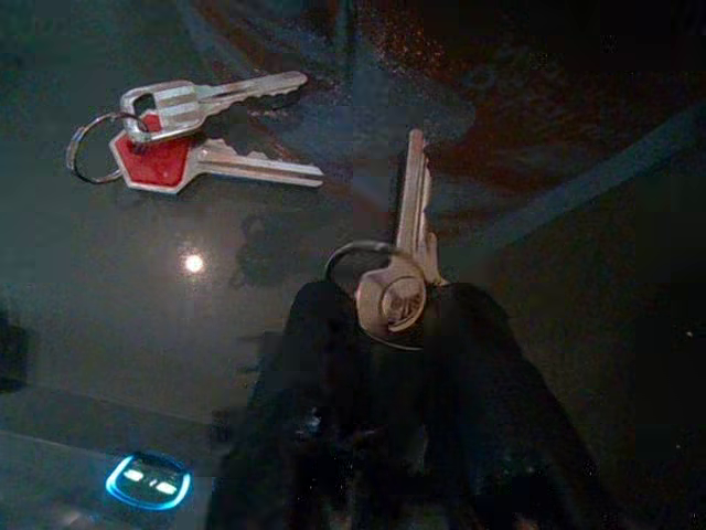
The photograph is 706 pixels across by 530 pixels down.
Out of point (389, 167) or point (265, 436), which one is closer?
point (265, 436)

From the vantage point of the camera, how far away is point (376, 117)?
0.134m

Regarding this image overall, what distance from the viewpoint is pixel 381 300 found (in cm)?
9.6

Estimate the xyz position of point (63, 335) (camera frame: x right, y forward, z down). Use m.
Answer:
(-0.076, 0.117, 0.020)

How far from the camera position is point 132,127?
0.109m

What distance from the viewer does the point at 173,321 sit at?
11.8cm

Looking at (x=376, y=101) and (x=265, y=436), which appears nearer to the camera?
(x=265, y=436)

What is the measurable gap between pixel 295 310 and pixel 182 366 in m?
0.048

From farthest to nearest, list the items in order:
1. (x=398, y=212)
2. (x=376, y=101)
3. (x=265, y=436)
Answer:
1. (x=376, y=101)
2. (x=398, y=212)
3. (x=265, y=436)

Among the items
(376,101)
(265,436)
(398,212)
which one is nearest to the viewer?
(265,436)

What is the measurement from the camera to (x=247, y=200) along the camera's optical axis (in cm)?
12.6

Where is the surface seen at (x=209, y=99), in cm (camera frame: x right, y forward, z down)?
(-3.8, 11.8, -4.2)

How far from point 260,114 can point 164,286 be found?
0.190ft

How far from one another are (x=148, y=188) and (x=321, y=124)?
2.04 inches

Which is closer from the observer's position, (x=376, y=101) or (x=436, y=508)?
(x=436, y=508)

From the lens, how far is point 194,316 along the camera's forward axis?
0.119 metres

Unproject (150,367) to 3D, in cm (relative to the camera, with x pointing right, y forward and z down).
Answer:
(-5.2, 11.5, 2.8)

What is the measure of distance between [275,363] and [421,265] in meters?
0.044

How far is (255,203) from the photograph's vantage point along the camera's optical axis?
0.126m

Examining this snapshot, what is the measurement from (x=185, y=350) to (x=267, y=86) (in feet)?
0.245

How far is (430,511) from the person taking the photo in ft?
0.221

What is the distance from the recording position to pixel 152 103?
114 millimetres

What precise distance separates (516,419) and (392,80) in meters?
0.103
